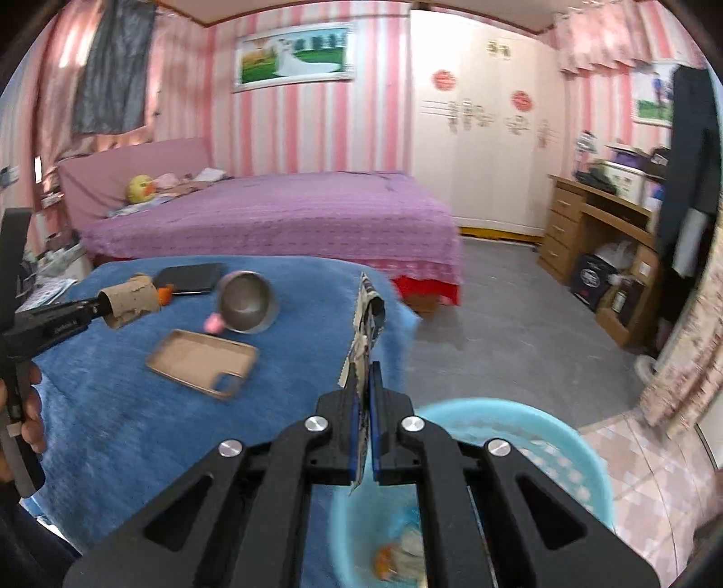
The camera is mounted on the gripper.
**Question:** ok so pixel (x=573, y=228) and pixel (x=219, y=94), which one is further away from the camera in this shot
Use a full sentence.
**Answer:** When pixel (x=573, y=228) and pixel (x=219, y=94) are compared by camera distance, the farther is pixel (x=219, y=94).

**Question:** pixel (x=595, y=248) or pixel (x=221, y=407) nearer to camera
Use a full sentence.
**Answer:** Comparing how far pixel (x=595, y=248) and pixel (x=221, y=407) are from the camera, the nearer is pixel (x=221, y=407).

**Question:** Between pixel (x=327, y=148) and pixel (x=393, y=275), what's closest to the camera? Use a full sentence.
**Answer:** Of pixel (x=327, y=148) and pixel (x=393, y=275), the lower depth value goes to pixel (x=393, y=275).

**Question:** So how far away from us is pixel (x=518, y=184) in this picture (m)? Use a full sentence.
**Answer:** From the viewpoint of this photo, pixel (x=518, y=184) is 2.12 m away.

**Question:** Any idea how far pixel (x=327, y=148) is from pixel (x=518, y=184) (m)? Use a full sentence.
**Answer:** Between pixel (x=327, y=148) and pixel (x=518, y=184), the distance is 1.93 m.

